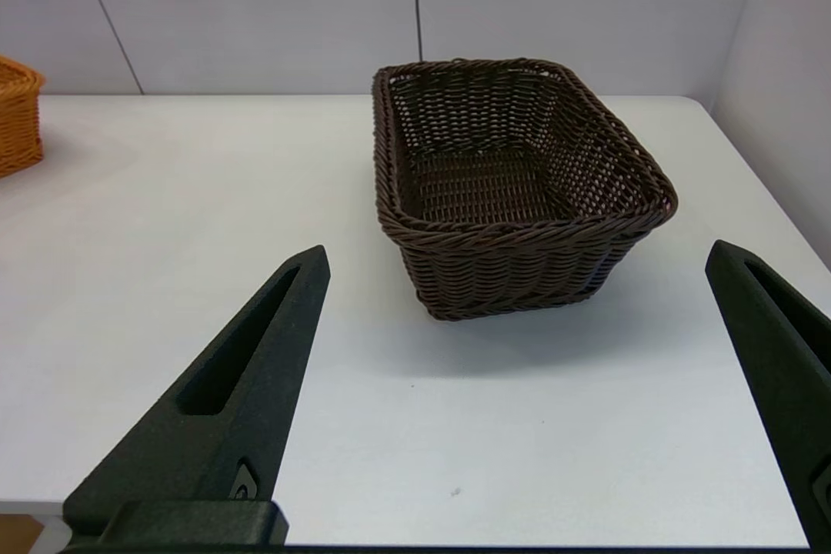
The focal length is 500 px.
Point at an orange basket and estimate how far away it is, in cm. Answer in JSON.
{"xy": [10, 145], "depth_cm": 52.9}
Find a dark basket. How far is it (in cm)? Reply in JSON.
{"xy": [526, 191], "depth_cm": 48.4}
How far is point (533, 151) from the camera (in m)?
0.519
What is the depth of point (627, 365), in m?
0.328
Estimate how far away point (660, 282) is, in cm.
39.1
